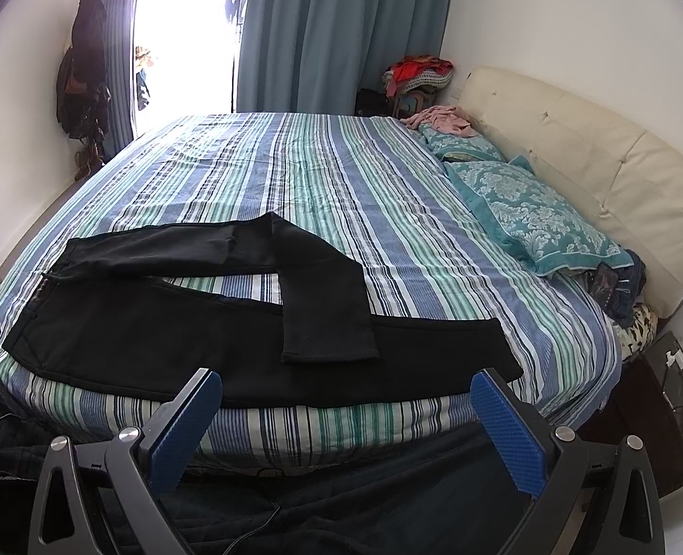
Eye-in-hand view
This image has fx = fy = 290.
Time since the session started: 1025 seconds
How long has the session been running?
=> It has been running for 1025 seconds.
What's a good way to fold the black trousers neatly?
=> Straighten the bent leg first, lay one leg over the other, then fold them up from the hem toward the waist.
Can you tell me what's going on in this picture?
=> A two-fingered gripper faces a bed with a striped sheet, where a pair of black trousers lies with one leg folded over, with patterned cushions by a cream headboard and curtains in the background.
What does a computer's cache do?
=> It keeps recently or frequently used data close at hand so it can be fetched faster.
Camera-to-surface at column 238, row 478 range? Round it.
=> 33 centimetres
Give me the depth of the surface at column 134, row 222. Round it.
=> 58 centimetres
what depth is the teal pillow at column 536, row 215 at
Round it.
=> 67 centimetres
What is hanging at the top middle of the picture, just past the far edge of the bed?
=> It's a long blue-grey curtain.
